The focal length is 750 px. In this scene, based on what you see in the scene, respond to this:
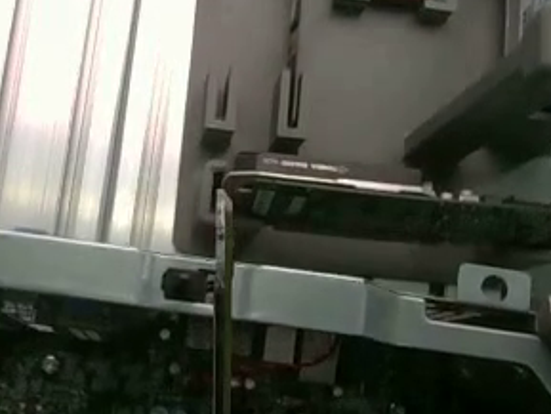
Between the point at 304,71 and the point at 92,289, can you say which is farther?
the point at 304,71

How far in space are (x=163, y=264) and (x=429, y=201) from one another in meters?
0.152

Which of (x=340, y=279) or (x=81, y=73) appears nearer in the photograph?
(x=340, y=279)

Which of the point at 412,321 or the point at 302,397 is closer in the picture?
the point at 412,321

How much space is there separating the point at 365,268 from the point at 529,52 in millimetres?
147

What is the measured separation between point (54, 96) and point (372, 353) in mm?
211

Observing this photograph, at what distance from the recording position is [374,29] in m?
0.424

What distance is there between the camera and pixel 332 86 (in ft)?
1.351

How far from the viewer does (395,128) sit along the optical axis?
0.413 m

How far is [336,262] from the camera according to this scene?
39.7 cm

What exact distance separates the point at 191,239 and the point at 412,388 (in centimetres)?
13.3

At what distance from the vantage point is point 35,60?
1.297 ft

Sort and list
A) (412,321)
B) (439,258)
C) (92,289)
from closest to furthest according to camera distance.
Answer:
1. (92,289)
2. (412,321)
3. (439,258)

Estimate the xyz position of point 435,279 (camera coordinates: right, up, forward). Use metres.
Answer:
(0.084, -0.039, 0.407)

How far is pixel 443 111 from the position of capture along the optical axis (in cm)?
37.0

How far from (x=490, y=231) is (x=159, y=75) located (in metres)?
0.187

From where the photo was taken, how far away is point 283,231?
1.287ft

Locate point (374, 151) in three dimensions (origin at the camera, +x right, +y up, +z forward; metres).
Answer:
(0.051, 0.028, 0.408)

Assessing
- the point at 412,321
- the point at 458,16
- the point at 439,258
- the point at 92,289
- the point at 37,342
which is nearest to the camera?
the point at 92,289

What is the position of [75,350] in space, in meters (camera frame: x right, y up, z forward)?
(-0.096, -0.069, 0.350)

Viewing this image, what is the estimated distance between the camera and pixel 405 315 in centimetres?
24.1

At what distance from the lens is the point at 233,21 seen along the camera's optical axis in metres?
0.410
